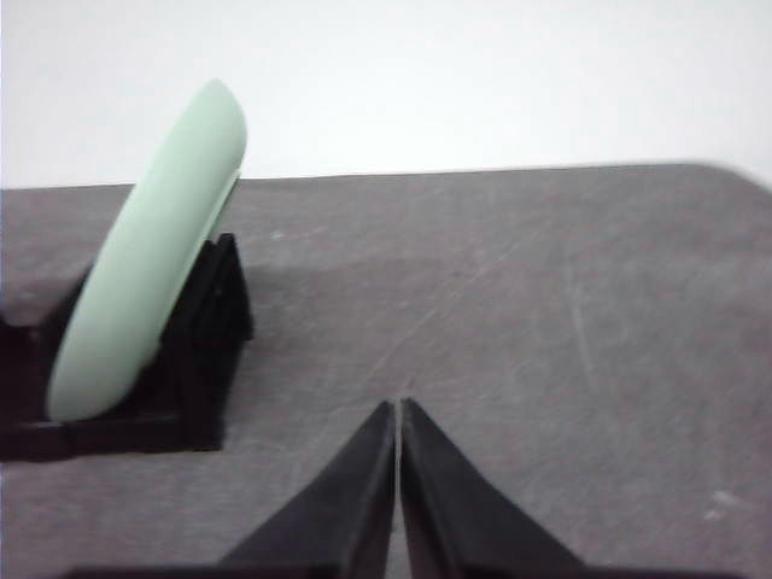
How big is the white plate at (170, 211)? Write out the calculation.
Real size: about 17.3 cm
Opposite edges: (73, 419), (227, 88)
Size in pixels = sqrt((227 - 73)^2 + (419 - 88)^2) = 365 px
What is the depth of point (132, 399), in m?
0.29
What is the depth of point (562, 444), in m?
0.29
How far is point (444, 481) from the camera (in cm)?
8.6
